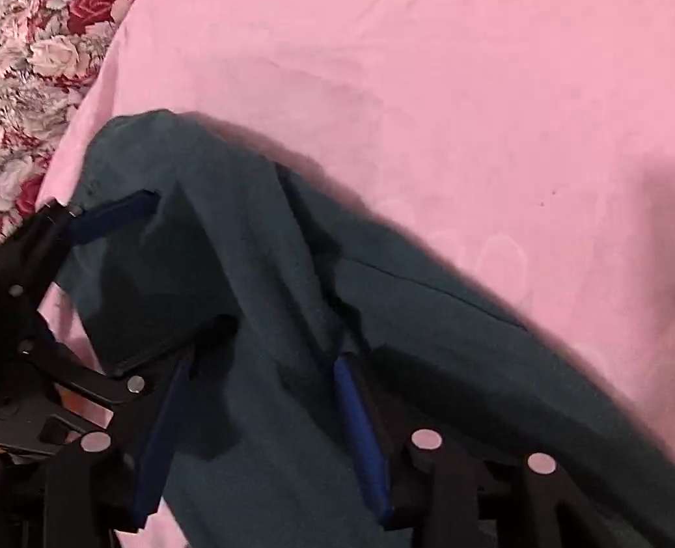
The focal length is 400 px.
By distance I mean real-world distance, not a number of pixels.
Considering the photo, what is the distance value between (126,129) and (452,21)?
0.226 m

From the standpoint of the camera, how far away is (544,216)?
0.120 m

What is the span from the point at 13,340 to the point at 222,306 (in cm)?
10.0

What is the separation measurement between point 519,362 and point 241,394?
0.109 meters

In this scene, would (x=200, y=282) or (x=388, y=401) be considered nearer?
(x=388, y=401)

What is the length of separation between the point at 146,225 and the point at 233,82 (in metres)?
0.104

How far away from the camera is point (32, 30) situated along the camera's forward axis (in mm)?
312

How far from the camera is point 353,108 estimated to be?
16.9 centimetres

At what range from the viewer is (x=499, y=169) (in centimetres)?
13.1

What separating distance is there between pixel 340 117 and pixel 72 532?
6.95 inches

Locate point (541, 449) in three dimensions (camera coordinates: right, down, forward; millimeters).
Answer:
(61, 50, 98)

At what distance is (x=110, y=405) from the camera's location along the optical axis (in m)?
0.128

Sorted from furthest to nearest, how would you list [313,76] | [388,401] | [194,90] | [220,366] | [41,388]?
[194,90], [313,76], [220,366], [41,388], [388,401]

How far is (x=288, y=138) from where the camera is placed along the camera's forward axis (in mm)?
185

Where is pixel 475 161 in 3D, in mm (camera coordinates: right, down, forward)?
(51, -40, 136)

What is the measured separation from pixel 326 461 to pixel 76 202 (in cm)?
25.9

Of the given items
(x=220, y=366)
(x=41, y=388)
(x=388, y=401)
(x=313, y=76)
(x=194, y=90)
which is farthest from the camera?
(x=194, y=90)

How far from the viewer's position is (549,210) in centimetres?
11.9

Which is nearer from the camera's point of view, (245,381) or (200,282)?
(245,381)

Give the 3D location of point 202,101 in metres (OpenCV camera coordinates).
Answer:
(-0.085, -0.114, 0.234)

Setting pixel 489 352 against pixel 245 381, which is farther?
pixel 245 381

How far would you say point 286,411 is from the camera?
14.7cm

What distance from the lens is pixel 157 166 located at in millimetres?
216
